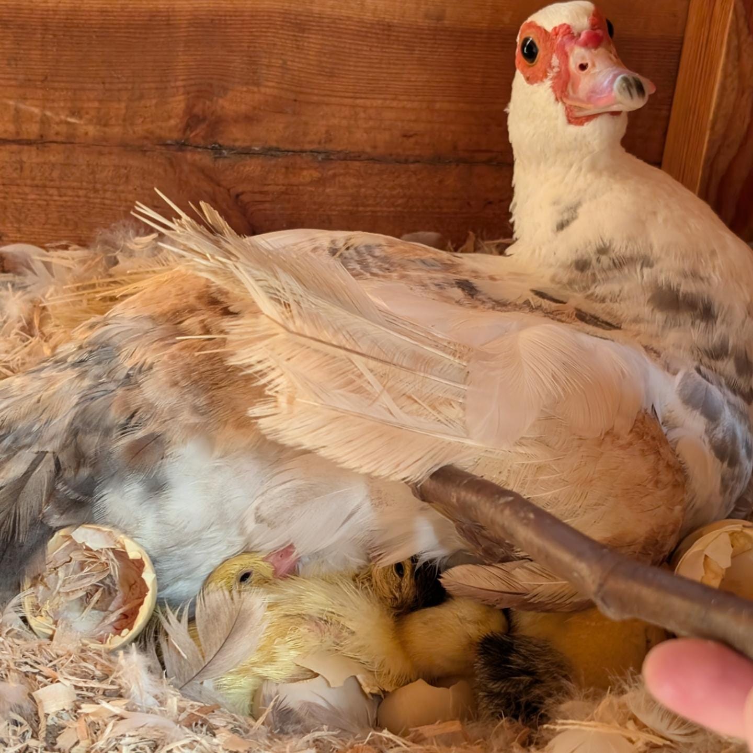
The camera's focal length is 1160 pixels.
Query: Is the width of the broken eggshell located at (91, 587) above 10 cm?
Result: no
Query: How far from the camera would you say the broken eggshell located at (91, 587) is in cm?
Result: 41.9 cm
